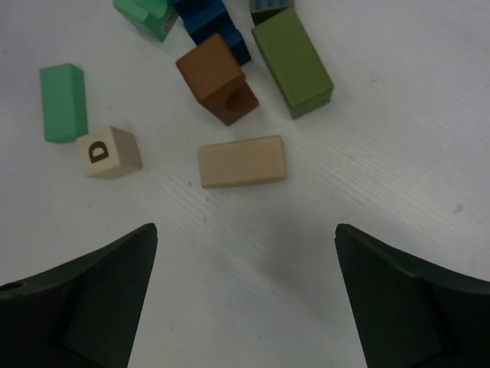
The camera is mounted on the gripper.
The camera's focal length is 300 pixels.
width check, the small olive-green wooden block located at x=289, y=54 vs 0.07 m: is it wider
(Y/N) N.
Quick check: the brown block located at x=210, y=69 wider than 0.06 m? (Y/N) N.
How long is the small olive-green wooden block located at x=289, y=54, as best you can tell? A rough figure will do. 0.06 m.
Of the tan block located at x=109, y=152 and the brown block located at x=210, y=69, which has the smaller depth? The brown block.
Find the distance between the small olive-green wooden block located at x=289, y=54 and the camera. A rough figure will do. 0.18 m.
